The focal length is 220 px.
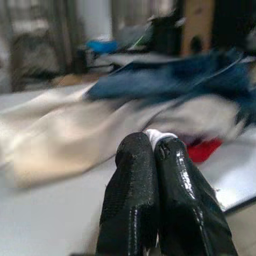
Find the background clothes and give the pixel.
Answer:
(176, 86)

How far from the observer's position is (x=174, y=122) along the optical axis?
1.157 feet

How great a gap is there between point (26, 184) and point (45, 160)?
0.183ft

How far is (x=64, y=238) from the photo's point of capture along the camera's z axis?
248 mm

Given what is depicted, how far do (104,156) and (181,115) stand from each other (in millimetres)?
142

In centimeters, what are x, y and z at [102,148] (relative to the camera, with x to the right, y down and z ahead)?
(-4.1, 3.3, 35.2)

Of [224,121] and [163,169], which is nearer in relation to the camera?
[163,169]

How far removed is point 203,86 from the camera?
367mm

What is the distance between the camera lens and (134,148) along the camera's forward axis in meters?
0.077

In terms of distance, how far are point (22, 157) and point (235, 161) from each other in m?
0.351

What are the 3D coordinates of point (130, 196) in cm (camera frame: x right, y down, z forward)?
(0.1, 1.9, 5.9)

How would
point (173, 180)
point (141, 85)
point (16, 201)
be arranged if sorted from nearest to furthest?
point (173, 180)
point (16, 201)
point (141, 85)

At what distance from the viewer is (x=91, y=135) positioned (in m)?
0.357

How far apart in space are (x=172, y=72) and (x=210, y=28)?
689 millimetres

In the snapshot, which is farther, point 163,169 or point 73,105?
point 73,105

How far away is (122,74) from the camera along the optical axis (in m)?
0.407

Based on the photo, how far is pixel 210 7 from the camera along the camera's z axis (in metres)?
0.938

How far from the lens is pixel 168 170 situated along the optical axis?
2.68 inches
